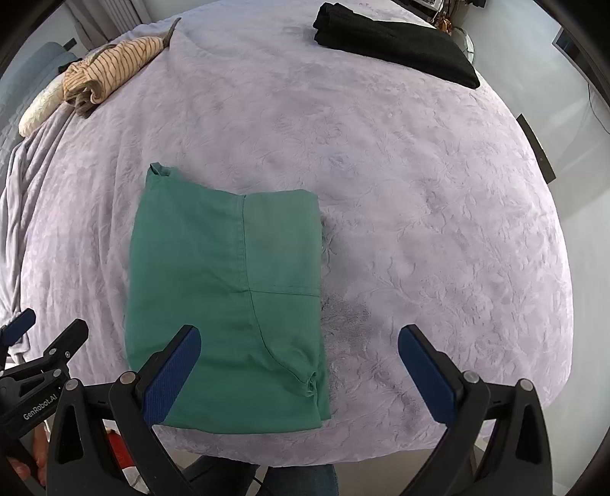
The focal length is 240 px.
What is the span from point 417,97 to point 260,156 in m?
0.345

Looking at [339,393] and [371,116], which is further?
[371,116]

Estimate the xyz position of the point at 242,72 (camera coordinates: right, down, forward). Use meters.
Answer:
(-0.127, -0.424, 0.394)

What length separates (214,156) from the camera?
0.350 metres

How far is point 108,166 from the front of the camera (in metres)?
0.367

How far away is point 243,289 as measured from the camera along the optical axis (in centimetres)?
25.1

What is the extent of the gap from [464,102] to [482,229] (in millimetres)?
326

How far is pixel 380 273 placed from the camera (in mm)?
288

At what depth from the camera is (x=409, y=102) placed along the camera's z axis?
349 mm

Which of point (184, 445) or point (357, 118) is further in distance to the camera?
point (357, 118)

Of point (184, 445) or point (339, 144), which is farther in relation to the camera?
point (339, 144)

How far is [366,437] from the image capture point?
237 millimetres

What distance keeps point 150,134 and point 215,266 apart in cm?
37.0

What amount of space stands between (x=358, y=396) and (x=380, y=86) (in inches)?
21.31

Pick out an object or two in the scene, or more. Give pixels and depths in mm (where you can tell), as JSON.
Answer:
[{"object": "folded black garment", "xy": [397, 46]}, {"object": "crumpled tan striped garment", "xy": [107, 73]}, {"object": "lilac embossed blanket", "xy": [419, 198], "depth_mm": 310}, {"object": "green garment", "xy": [225, 298], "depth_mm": 249}]

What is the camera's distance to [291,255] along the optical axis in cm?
25.9

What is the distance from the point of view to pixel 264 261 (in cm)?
25.9

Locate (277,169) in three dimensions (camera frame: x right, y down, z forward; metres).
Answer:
(-0.033, -0.137, 0.339)
